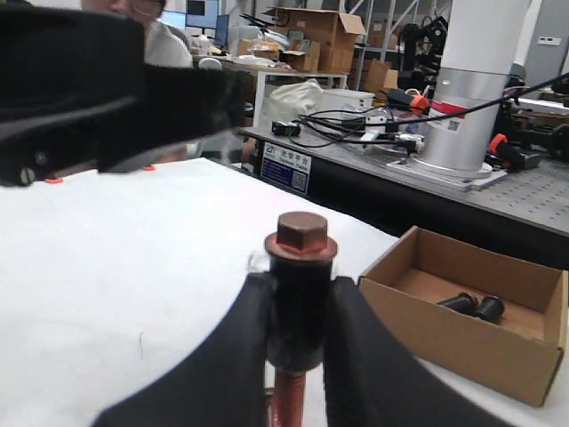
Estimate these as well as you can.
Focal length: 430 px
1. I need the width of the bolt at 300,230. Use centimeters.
I'd say 1.3 cm.
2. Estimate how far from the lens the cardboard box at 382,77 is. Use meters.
The camera is 3.084 m from the cardboard box at 382,77.
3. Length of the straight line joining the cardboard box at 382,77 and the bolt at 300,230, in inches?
My estimate is 124.4 in.
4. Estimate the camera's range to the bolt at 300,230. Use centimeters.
That's 10.6 cm.
